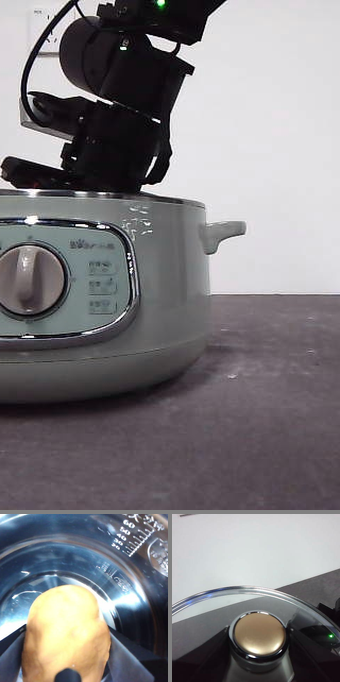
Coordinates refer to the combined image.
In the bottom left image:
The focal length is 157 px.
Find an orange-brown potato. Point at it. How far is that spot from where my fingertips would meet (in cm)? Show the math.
Where the fingertips would meet: at (65, 628), depth ≈ 13.4 cm
Orange-brown potato: at (64, 619), depth ≈ 9.0 cm
Forward = object depth − fingertip depth = 9.0 − 13.4 = -4.4 cm
Right of the fingertips ≈ 0.0 cm
Down from the fingertips ≈ -1.3 cm
Distance = √(forward² + right² + down²) = √((-4.4)² + 0.0² + (-1.3)²) = 4.6 cm
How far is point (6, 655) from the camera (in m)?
0.088
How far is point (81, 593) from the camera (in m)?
0.101
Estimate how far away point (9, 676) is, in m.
0.095
